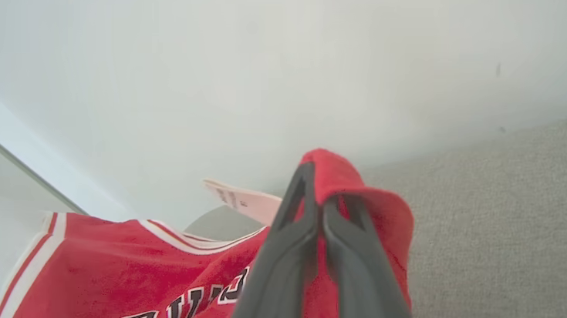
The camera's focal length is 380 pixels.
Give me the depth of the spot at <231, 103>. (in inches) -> I'd say 27.4 in.
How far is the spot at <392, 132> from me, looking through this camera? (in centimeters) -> About 56.8 cm.
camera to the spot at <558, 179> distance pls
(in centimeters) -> It's about 26.1 cm away.
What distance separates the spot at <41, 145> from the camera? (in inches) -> Roughly 45.4 in.
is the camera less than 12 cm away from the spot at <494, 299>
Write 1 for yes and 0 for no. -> 0
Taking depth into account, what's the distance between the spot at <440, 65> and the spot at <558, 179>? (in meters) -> 0.246 m or so.
